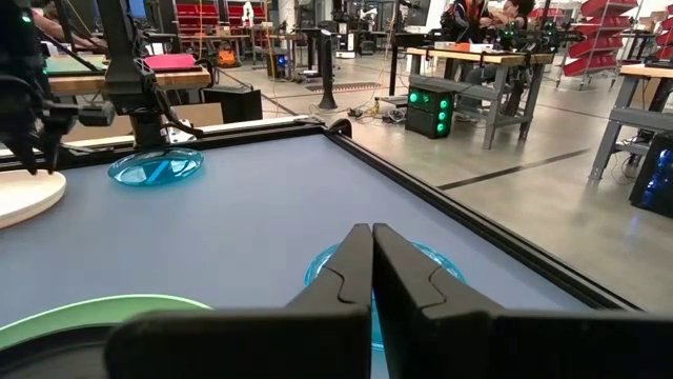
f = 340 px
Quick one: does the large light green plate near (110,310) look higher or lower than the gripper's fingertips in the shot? Lower.
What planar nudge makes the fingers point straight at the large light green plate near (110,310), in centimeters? Left 20.0 cm / down 13.7 cm.
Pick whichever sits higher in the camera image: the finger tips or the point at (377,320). The finger tips.
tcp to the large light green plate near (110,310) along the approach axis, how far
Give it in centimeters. About 13.0 cm.
